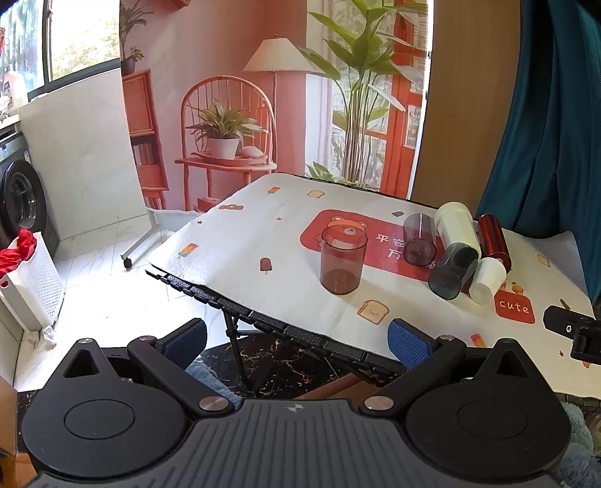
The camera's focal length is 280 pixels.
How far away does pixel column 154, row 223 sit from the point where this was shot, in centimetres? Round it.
Maybe 136 centimetres.
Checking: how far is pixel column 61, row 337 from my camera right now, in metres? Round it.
Maybe 0.84 metres.
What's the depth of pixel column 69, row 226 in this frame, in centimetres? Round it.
Somewhere near 140 centimetres.
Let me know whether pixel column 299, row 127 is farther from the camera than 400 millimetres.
Yep.
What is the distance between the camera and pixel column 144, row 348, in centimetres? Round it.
8 centimetres, roughly.
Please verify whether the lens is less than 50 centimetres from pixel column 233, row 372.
Nope.
